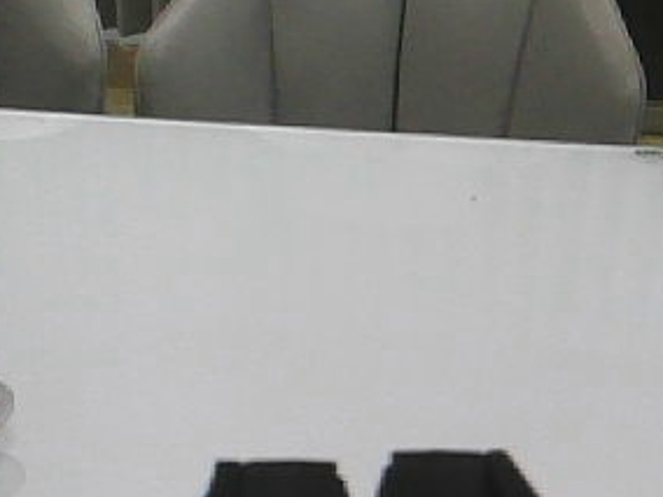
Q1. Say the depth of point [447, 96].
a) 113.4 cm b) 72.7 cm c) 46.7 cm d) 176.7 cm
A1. a

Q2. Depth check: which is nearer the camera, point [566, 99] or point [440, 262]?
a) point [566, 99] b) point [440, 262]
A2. b

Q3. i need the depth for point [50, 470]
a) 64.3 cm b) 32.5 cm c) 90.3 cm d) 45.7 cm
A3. d

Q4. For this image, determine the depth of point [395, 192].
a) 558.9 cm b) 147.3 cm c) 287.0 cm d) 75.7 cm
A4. d

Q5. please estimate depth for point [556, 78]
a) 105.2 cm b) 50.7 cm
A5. a

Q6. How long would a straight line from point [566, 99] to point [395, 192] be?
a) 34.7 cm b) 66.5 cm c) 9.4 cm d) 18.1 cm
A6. a

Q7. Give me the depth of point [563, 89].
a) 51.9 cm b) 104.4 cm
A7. b

